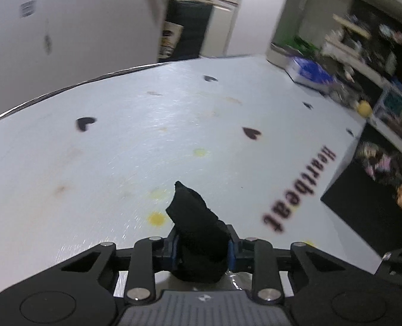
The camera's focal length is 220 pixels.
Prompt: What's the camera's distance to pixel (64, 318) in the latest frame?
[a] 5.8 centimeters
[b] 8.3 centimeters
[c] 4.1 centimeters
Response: c

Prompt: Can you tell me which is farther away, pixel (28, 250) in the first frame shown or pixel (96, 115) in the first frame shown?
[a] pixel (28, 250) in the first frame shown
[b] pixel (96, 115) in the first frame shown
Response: b

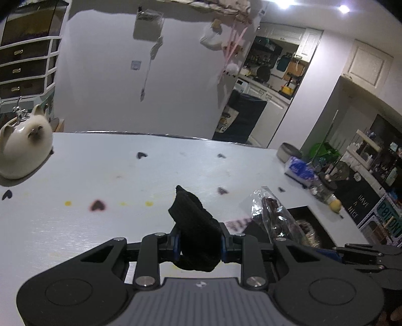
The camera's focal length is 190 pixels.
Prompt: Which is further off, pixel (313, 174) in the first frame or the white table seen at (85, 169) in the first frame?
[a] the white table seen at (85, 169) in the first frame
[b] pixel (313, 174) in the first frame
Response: b

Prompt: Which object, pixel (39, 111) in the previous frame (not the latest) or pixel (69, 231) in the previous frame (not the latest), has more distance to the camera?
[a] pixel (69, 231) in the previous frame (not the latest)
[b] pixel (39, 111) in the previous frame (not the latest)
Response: b

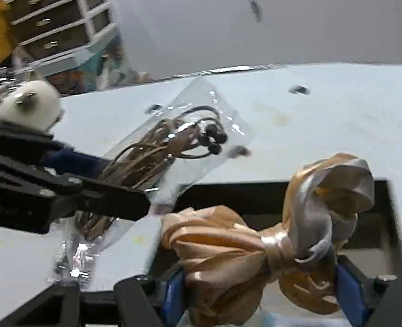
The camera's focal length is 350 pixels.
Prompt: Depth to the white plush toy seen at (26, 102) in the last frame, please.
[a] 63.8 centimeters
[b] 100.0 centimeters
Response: a

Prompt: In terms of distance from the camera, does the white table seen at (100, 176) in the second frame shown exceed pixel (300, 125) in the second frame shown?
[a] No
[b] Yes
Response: a

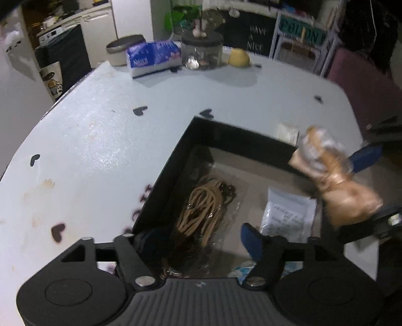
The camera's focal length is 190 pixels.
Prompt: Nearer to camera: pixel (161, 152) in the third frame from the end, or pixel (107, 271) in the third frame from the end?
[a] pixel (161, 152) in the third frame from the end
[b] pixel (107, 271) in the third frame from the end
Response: b

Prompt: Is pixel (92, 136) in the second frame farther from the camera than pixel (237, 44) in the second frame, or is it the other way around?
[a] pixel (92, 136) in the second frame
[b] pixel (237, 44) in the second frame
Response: b

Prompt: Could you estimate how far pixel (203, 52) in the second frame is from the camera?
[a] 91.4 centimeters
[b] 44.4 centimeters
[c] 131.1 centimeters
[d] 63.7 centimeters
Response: a

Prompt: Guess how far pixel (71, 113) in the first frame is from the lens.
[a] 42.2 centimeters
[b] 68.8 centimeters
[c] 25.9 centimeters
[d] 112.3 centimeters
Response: c

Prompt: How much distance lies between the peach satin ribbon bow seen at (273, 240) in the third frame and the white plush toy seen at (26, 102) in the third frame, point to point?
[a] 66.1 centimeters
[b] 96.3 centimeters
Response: a

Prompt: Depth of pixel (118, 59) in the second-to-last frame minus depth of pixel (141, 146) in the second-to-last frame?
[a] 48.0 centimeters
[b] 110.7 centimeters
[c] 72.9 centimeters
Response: b

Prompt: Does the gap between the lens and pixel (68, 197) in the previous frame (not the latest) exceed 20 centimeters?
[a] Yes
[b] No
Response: b

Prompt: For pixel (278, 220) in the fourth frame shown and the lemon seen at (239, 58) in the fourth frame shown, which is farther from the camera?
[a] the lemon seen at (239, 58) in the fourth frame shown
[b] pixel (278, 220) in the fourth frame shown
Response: a

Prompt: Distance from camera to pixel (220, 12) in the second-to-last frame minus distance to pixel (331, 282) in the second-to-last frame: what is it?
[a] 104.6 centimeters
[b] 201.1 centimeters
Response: a

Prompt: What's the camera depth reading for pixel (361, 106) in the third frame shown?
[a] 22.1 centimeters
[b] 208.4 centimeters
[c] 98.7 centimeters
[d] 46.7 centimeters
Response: d

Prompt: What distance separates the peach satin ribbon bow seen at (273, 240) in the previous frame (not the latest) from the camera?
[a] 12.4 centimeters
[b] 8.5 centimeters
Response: a

